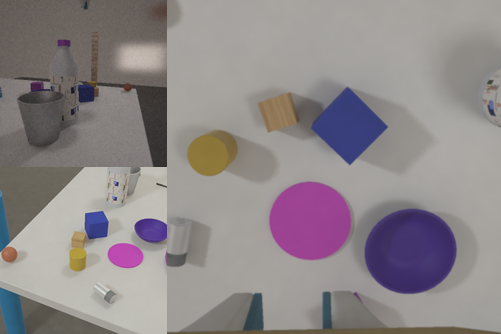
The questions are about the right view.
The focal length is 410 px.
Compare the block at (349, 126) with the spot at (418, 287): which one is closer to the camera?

block at (349, 126)

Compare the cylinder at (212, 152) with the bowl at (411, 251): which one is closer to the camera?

cylinder

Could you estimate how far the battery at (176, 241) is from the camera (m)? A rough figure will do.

0.45

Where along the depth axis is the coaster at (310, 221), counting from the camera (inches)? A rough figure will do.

18

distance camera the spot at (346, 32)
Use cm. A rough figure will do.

43

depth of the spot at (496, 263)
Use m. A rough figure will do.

0.49

